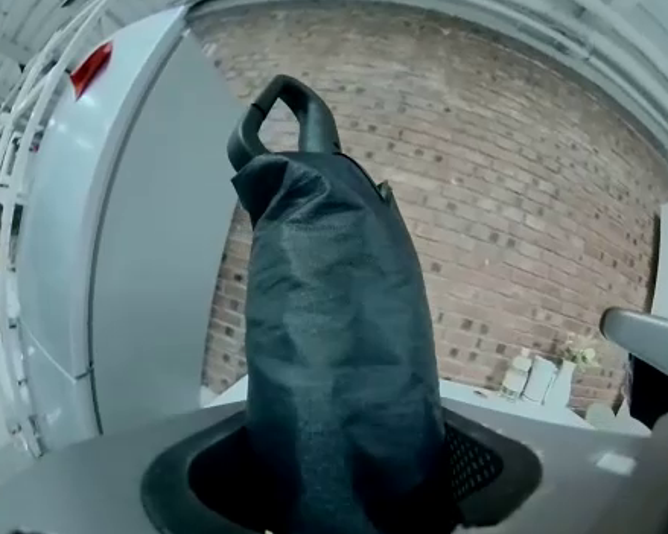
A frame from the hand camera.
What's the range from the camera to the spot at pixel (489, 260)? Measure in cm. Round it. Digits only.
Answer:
78
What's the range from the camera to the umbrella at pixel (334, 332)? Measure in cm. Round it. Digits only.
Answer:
7
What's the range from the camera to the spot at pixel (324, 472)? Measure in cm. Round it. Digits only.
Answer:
6
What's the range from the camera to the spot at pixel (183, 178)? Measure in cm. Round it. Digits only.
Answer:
57
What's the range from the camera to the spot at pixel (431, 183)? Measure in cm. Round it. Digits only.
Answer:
82
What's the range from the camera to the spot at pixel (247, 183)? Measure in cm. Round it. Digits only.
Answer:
10
